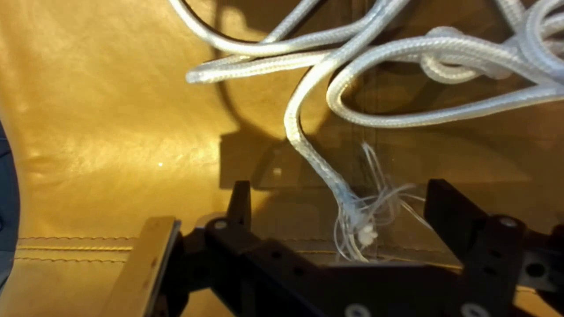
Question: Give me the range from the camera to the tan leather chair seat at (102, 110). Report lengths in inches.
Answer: approximately 7.2 in

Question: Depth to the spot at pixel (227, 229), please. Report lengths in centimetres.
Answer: approximately 11.1 cm

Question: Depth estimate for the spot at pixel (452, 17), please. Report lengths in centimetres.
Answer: approximately 13.9 cm

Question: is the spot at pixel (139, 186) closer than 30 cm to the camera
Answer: yes

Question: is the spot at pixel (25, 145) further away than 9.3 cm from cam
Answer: yes

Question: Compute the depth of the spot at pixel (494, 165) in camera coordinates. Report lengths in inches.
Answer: approximately 6.3 in

